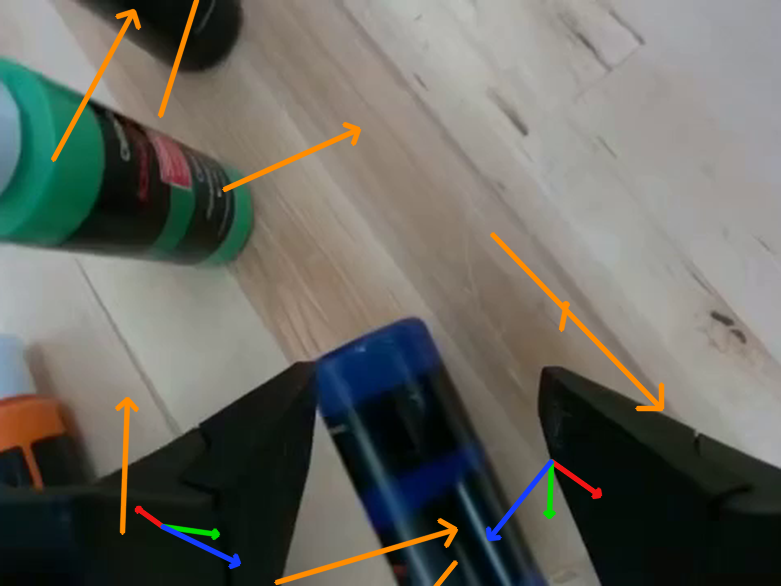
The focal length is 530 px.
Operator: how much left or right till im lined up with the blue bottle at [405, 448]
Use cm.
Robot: 0.5 centimeters to the left
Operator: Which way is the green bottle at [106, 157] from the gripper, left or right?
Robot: left
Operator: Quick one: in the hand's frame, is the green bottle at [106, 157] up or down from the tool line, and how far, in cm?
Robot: 4.5 centimeters up
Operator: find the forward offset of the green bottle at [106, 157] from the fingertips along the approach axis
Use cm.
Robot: 1.1 centimeters
